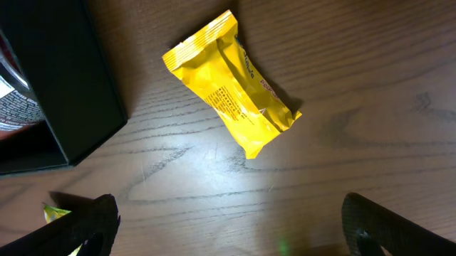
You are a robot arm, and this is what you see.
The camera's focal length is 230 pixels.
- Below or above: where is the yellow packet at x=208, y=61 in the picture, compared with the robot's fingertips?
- In the picture, the yellow packet at x=208, y=61 is above the robot's fingertips.
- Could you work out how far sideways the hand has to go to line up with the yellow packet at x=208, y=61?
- 1.4 centimetres left, more or less.
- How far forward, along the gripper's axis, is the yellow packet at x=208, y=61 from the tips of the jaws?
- Around 10.4 centimetres to go.
